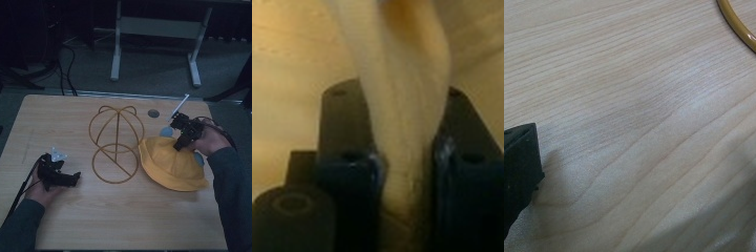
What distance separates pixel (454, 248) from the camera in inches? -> 3.2
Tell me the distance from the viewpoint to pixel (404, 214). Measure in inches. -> 3.4
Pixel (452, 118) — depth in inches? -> 3.8
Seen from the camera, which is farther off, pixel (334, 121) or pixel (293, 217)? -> pixel (334, 121)
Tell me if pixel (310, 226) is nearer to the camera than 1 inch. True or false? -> false
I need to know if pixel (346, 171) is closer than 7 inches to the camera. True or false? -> true
